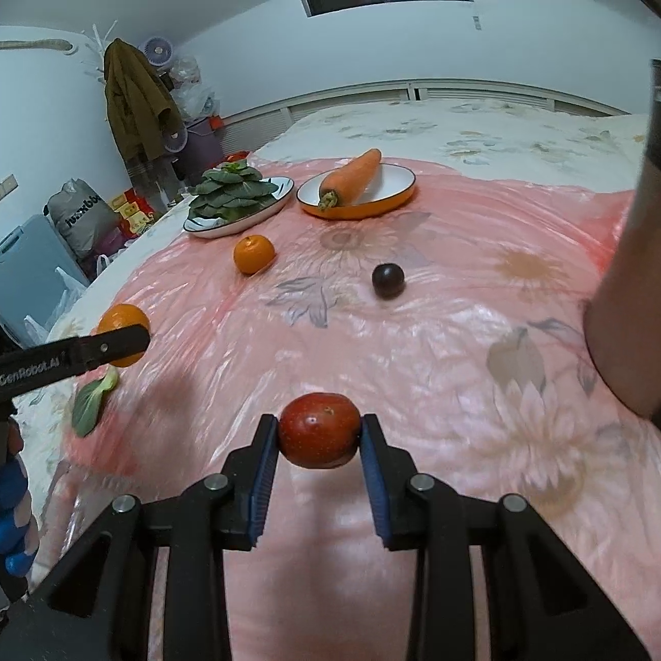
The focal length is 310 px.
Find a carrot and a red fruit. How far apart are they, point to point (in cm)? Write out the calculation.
Carrot: at (342, 186), depth ≈ 35.2 cm
Red fruit: at (320, 425), depth ≈ 10.6 cm
Gap across the image ≈ 22.2 cm
Depth gap = 35.2 - 10.6 = 24.6 cm
Total distance = √(gap across the image² + depth gap²) = √(22.2² + 24.6²) = 33.1 cm
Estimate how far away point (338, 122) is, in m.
0.818
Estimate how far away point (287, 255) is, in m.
0.336
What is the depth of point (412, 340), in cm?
22.0
